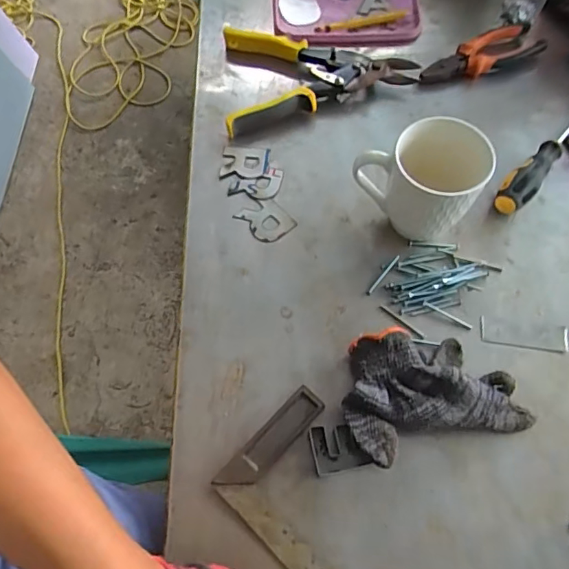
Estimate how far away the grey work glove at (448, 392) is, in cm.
42.7
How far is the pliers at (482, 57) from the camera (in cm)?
59.7
